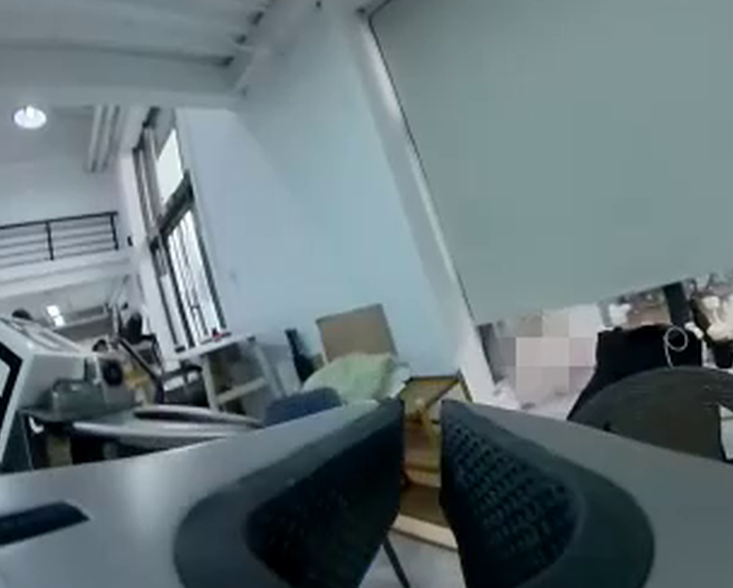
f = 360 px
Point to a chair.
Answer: [685, 403]
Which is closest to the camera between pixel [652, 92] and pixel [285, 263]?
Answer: Pixel [652, 92].
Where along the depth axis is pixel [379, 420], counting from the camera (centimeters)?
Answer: 9.9cm.
